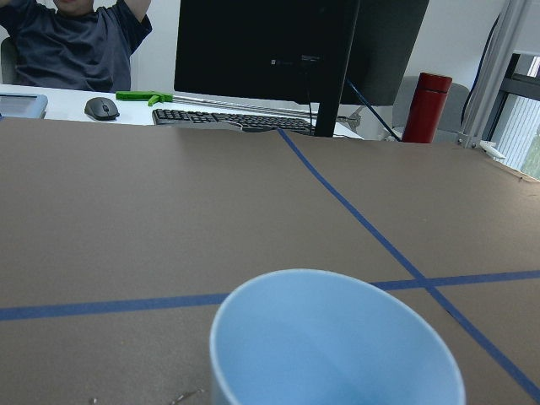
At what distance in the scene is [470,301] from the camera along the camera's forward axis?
0.296 metres

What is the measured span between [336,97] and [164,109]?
49.9 cm

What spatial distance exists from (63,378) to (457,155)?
0.684m

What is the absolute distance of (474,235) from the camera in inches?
15.94

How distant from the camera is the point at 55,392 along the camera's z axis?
0.595ft

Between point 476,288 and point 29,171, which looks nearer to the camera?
point 476,288

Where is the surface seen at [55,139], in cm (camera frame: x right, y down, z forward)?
(-26.5, -7.6, 47.8)

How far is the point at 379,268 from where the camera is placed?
32.1 centimetres

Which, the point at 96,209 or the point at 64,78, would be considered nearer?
the point at 96,209

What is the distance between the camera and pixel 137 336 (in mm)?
220

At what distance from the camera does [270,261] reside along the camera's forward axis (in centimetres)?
30.7

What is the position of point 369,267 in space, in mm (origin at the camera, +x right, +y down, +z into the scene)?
(82, 54, 320)

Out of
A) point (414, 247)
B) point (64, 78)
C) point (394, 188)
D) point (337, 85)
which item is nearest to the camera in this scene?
point (414, 247)

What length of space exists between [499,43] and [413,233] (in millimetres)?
479

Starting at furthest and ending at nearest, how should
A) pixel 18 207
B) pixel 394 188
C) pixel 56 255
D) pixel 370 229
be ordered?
pixel 394 188 → pixel 370 229 → pixel 18 207 → pixel 56 255

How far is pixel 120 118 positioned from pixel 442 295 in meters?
0.863

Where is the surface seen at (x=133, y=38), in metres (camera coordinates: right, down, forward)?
(-0.524, -0.625, 1.492)

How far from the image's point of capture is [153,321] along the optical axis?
9.08 inches

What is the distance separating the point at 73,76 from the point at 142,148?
1.043m

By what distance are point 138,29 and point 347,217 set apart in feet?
4.605

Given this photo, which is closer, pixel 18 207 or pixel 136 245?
pixel 136 245

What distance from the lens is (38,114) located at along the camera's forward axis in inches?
31.24

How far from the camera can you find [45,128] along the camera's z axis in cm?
51.0
